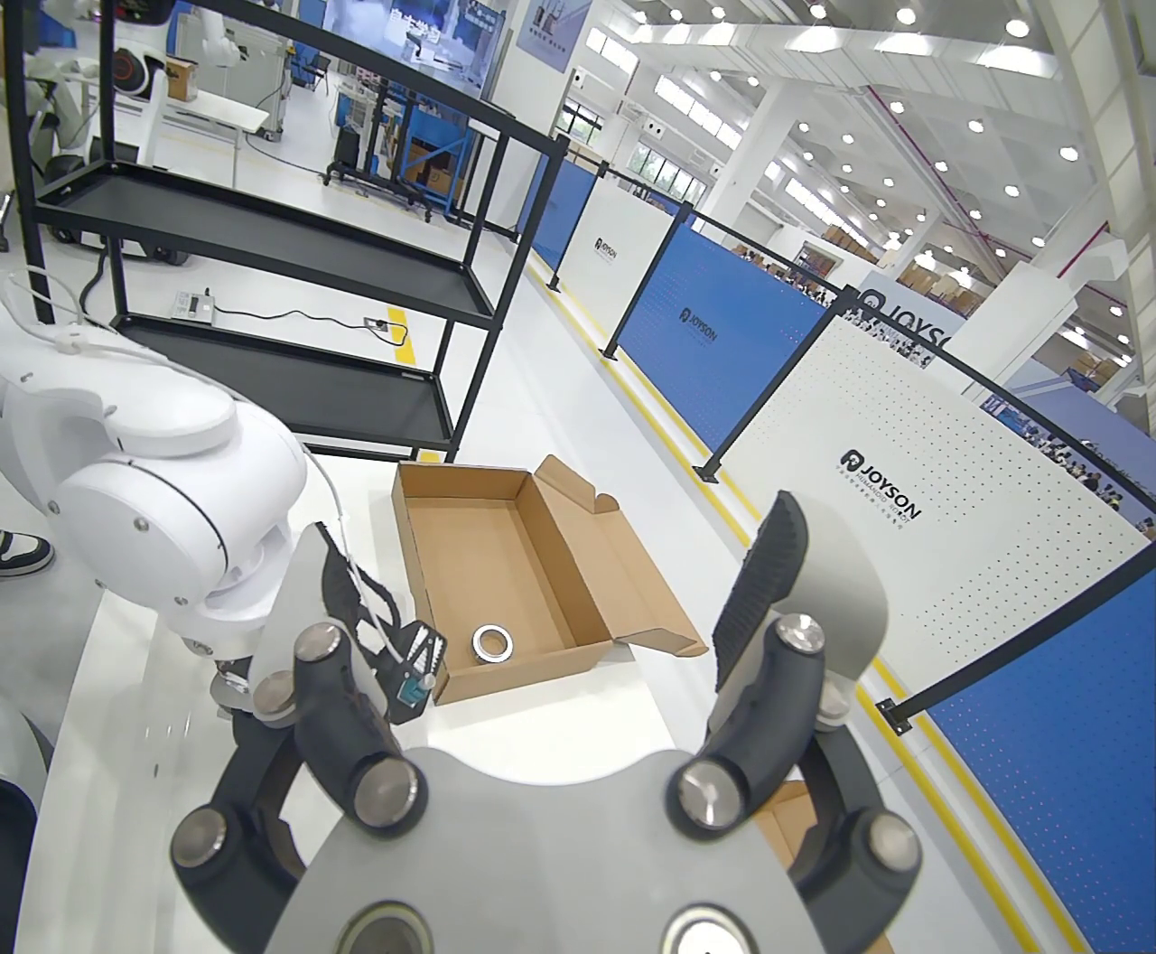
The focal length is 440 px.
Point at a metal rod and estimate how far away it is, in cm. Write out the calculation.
Location: (684, 210)
Edges: (607, 357), (687, 201)
Apparent span = sqrt((687 - 607)**2 + (357 - 201)**2) = 175 px
Physical span ~ 100.6 cm
Depth = focal length * physical span / apparent span = 440 * 100.6 / 175 = 252.9 cm
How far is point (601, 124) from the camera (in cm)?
457.9
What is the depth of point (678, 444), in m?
2.26
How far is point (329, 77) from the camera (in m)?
4.24
